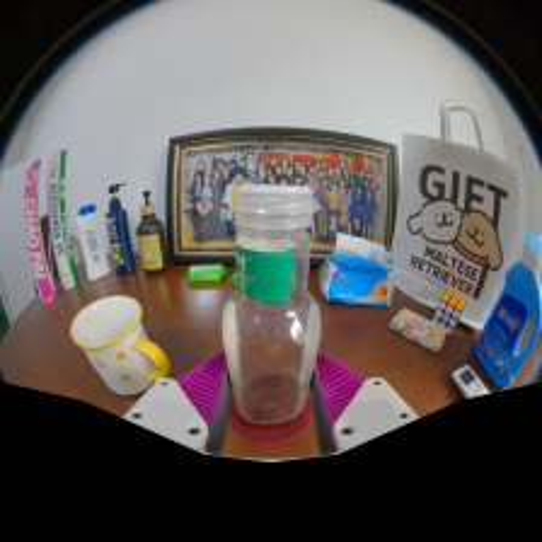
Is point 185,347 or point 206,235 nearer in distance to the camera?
point 185,347

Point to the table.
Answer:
(49, 359)

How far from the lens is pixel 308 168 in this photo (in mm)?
525

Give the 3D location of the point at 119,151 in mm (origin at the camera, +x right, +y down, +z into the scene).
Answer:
(-556, -432, 514)

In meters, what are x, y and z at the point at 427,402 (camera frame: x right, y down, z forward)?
(0.214, 0.184, 0.181)

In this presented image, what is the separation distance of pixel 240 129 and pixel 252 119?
84 millimetres

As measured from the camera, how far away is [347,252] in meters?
0.41

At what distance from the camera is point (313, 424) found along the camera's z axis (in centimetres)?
18.7

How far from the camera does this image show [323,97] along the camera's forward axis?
46.9 centimetres

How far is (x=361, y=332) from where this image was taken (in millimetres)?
338

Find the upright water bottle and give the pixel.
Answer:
[269, 303]

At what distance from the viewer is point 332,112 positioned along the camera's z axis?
48.9 centimetres

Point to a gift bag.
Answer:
(456, 231)

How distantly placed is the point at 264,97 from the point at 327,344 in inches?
26.37

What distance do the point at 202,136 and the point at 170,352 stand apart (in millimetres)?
534

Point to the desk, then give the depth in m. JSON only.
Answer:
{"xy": [400, 339], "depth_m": 0.311}

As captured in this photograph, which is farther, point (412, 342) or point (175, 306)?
point (175, 306)

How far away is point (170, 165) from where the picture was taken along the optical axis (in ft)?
1.63

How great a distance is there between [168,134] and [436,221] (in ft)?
2.60

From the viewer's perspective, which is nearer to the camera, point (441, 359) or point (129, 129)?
point (441, 359)

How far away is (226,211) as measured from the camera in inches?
21.90

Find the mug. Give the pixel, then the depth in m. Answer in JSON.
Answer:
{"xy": [114, 344], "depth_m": 0.162}
